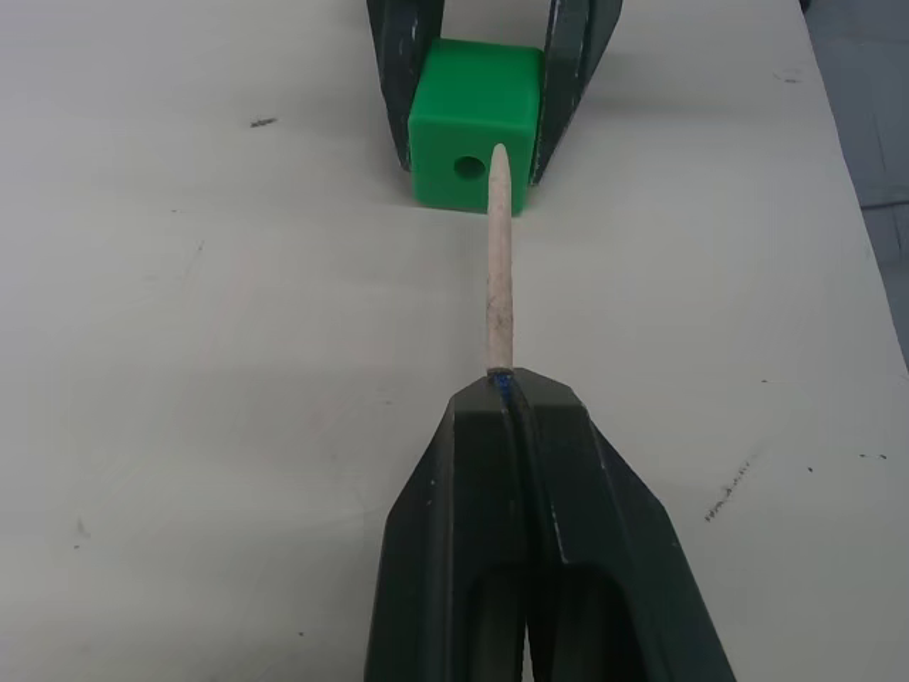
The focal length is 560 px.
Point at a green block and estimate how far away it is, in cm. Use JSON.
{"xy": [477, 91], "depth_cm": 13.4}
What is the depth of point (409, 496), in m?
0.07
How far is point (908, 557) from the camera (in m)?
0.11
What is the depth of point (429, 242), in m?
0.15
